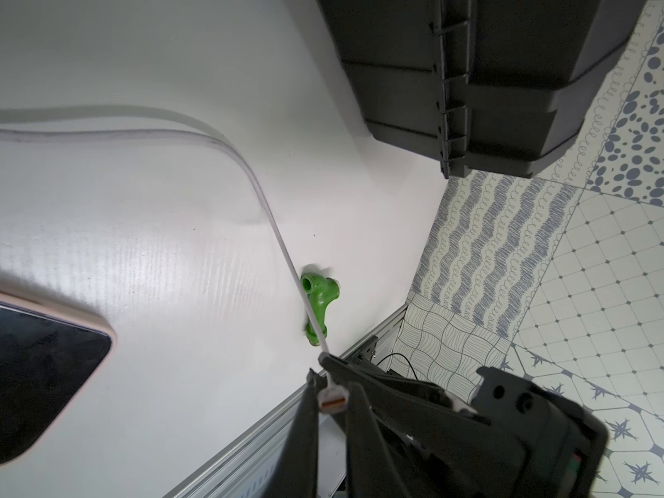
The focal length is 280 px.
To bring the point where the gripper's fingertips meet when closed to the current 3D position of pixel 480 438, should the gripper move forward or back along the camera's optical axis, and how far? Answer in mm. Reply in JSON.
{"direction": "forward", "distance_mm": 36}

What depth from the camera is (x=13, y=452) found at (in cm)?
14.2

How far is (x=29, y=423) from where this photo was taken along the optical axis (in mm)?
143

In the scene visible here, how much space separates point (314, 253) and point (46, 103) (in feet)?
0.733

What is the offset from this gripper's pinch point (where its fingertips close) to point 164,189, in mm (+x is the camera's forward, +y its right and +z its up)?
(62, -96, 80)

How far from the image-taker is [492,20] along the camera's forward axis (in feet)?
0.456

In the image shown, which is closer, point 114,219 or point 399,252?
point 114,219

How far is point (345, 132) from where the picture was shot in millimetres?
269

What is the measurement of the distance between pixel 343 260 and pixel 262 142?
19.7cm

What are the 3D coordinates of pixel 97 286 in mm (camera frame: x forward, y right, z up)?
(151, -126, -19)

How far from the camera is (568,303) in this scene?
0.566 m

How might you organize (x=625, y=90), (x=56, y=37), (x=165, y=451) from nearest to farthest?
(x=56, y=37) < (x=165, y=451) < (x=625, y=90)

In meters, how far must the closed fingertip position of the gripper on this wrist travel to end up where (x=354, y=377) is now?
0.064

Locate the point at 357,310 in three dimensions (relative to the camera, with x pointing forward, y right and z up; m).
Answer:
(0.472, 0.044, -0.096)

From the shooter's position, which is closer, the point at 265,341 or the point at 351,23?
the point at 351,23

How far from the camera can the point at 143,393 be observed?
19.8 centimetres

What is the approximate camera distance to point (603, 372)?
54.9cm

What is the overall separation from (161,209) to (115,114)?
0.161 ft

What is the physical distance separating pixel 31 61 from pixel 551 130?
26.8 cm

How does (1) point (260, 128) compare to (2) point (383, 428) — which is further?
(1) point (260, 128)

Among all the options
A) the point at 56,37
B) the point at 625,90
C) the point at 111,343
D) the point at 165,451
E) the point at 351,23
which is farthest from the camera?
the point at 625,90

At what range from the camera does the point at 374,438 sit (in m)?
0.071

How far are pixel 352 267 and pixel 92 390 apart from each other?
287mm

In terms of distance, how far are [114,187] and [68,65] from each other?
0.049 meters

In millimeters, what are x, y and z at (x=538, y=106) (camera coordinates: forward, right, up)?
(163, 123, 80)

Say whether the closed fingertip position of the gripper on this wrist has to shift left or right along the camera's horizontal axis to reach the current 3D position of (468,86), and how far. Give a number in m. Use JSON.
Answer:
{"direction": "right", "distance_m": 0.086}

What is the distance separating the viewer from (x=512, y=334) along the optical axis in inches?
24.60
